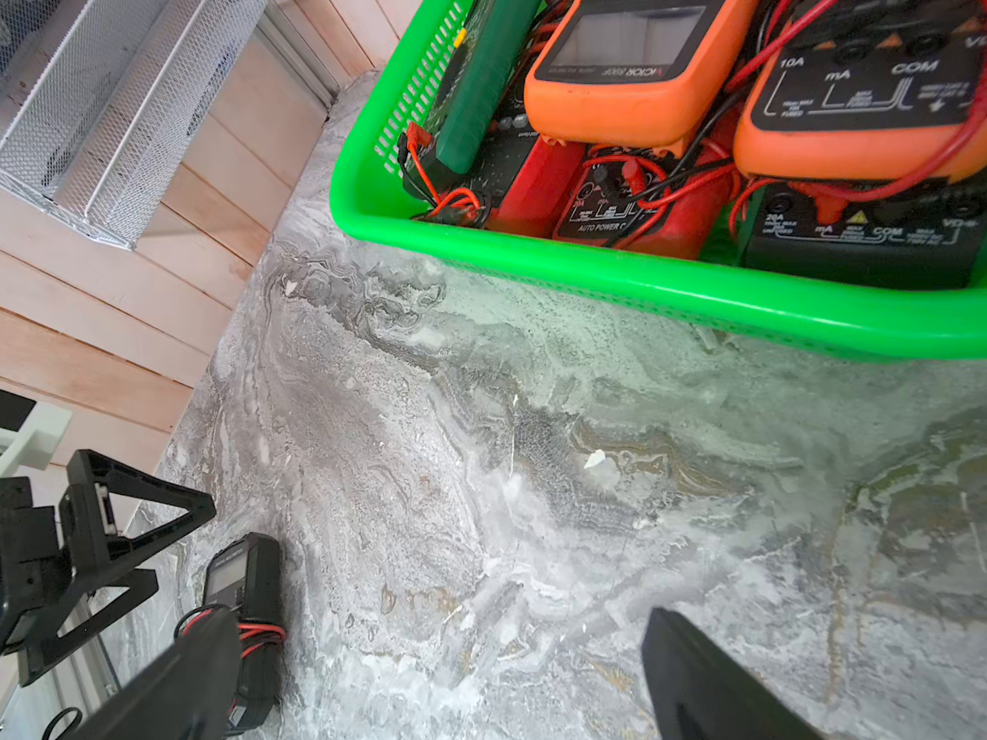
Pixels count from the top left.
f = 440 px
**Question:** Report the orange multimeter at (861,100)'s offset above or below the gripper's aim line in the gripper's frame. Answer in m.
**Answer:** up 0.103m

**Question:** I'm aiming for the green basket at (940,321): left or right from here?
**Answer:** right

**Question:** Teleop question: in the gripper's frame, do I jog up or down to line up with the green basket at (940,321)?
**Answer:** up

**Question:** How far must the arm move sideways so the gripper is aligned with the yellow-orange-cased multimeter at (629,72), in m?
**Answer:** right 0.077m

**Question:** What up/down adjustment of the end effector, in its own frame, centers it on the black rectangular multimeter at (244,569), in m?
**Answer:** down 0.172m

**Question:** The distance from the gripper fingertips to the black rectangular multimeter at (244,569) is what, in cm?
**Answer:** 28.7cm

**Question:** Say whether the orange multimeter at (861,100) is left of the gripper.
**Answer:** no

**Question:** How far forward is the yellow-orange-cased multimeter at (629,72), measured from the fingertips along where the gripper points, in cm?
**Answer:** 16.2cm

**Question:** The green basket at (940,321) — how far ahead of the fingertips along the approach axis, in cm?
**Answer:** 4.4cm

